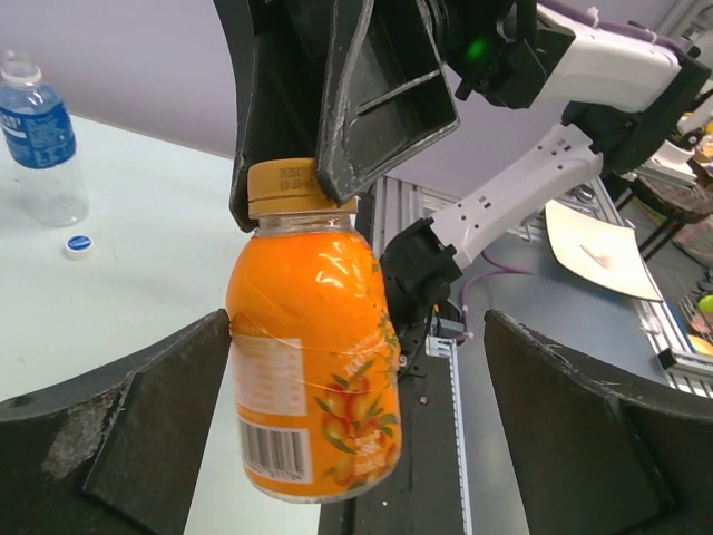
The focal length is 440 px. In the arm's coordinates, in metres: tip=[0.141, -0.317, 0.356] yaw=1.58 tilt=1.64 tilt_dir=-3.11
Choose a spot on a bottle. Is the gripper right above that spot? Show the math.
Bottle: at (315, 351)
Spot straight below the gripper: (355, 322)
Error right in the image ≈ -0.012 m
Error up in the image ≈ -0.014 m
Image right, in the arm's axes = (cos(yaw), sin(yaw)) = (cos(1.58), sin(1.58)) = (-0.009, 1.000)
Image up, in the arm's axes = (-sin(yaw), cos(yaw)) = (-1.000, -0.009)
Move = error right × image right + error up × image up = -0.012 × (-0.009, 1.000) + (-0.014) × (-1.000, -0.009) = (0.014, -0.012) m
Target = tip + move = (0.141, -0.317) + (0.014, -0.012) = (0.155, -0.329) m
Distance to move = √(0.014² + (-0.012)²) = 0.018 m
Lined up (within 0.02 m)? 0.018 < 0.02, so yes
